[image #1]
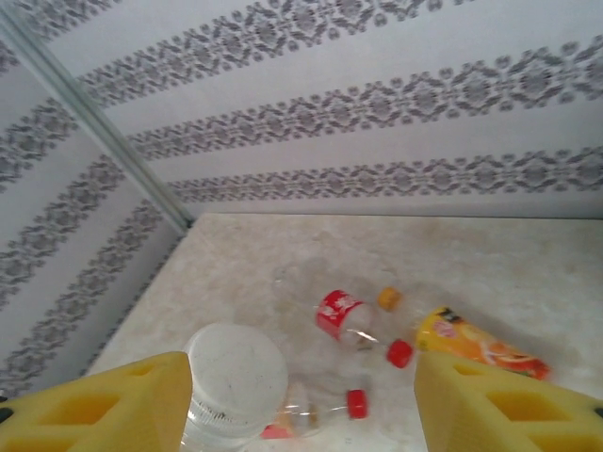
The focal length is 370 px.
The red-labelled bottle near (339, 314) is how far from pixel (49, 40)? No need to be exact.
Best guess: 68 cm.
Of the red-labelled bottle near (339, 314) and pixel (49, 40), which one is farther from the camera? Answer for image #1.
Pixel (49, 40), I'd say.
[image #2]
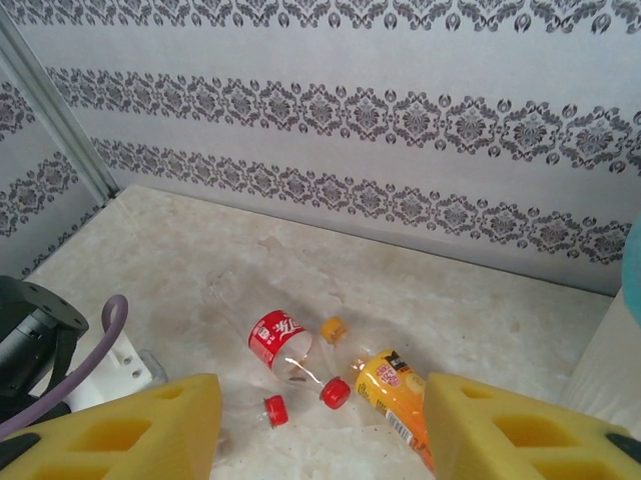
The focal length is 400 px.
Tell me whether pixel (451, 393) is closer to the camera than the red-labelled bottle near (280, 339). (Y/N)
Y
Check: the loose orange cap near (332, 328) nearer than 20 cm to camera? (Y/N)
N
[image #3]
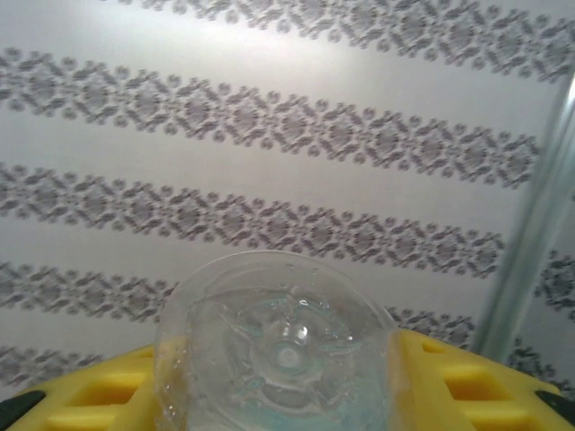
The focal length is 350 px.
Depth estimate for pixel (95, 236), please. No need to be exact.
Depth: 46 cm.
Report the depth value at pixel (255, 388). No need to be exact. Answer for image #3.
It's about 8 cm away.
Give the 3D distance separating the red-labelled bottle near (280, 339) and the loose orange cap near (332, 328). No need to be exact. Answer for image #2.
My estimate is 6 cm.
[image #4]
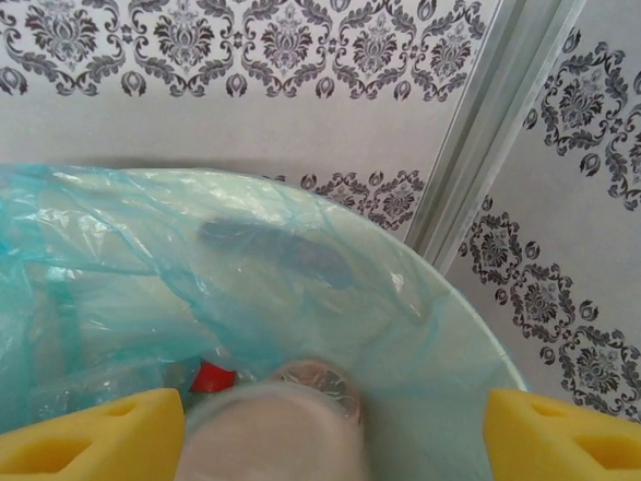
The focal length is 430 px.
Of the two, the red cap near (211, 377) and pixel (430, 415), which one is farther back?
The red cap near (211, 377) is the farther one.
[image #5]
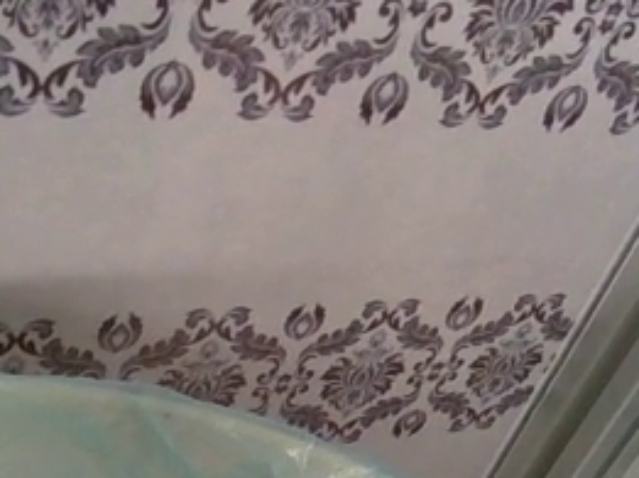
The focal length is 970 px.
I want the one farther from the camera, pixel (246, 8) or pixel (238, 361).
Pixel (238, 361) is further.
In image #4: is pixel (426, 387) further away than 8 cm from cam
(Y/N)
Y
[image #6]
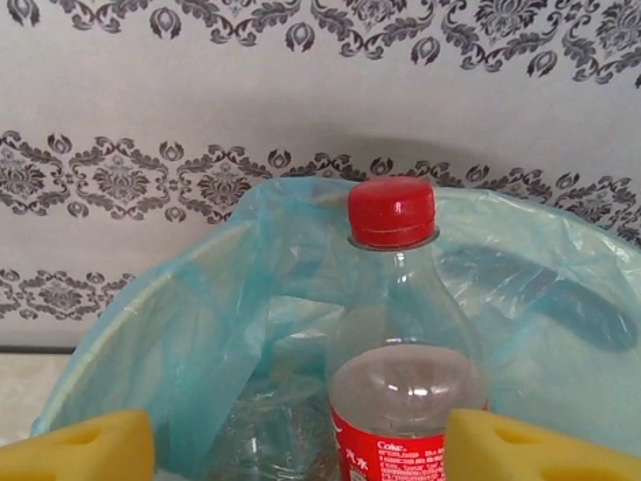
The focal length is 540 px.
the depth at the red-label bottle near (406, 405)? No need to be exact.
20 cm or so.
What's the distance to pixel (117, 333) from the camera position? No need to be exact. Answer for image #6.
Depth: 16 cm.
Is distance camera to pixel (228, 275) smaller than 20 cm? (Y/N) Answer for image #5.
N
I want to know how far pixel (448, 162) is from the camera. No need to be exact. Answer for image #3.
About 46 cm.
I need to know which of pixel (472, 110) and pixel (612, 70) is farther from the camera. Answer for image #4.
pixel (472, 110)
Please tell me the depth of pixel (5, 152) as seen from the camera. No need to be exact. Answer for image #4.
I'd estimate 26 cm.
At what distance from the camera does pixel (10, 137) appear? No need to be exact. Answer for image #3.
Somewhere near 42 cm.
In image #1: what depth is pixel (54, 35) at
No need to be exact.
63 cm, roughly.
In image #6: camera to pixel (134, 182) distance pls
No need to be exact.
About 31 cm.
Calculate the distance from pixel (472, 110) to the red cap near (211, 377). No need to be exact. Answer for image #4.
27 cm
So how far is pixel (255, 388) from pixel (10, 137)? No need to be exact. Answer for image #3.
I get 50 cm.
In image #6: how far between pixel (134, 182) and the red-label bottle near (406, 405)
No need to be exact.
The distance is about 20 cm.
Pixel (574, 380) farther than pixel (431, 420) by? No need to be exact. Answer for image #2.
The gap is 27 cm.
